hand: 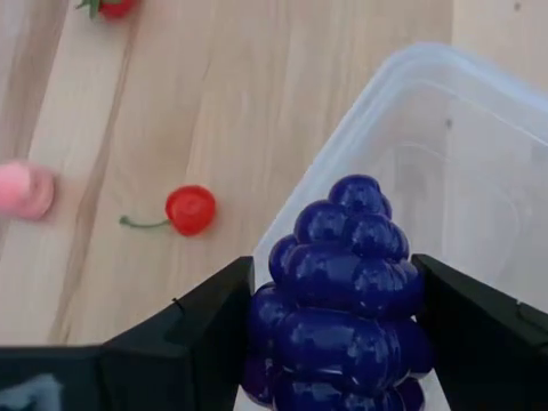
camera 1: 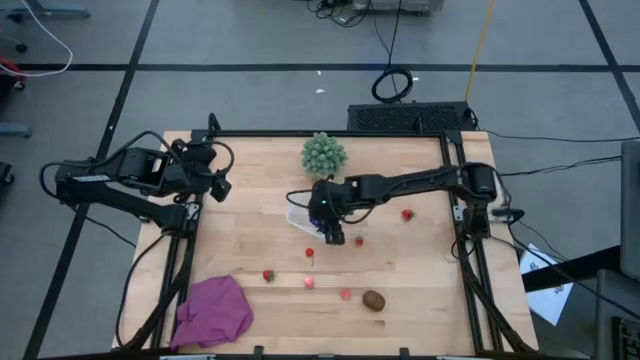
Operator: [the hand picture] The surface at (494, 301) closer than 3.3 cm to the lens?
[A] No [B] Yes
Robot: A
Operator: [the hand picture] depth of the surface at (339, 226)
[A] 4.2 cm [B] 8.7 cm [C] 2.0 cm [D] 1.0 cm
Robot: B
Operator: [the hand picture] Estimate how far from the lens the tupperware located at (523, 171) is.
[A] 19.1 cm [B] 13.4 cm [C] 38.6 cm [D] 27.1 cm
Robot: A
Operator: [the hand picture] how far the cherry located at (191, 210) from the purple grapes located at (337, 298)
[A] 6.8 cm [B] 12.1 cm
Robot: B
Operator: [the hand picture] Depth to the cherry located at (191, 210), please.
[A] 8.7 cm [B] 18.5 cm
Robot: B
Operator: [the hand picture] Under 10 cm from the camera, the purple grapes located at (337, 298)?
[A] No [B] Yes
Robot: B
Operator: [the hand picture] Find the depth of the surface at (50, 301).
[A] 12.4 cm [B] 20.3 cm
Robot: B
